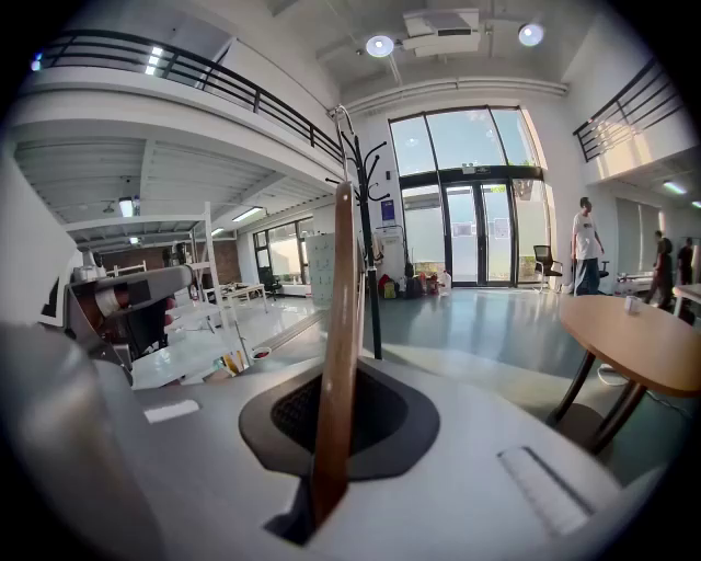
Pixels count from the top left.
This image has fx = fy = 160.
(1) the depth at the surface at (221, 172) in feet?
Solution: 6.1
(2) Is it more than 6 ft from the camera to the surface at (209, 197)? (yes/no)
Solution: Yes
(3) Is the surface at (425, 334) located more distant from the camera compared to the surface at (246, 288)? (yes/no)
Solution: No
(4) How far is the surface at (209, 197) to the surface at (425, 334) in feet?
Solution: 13.9
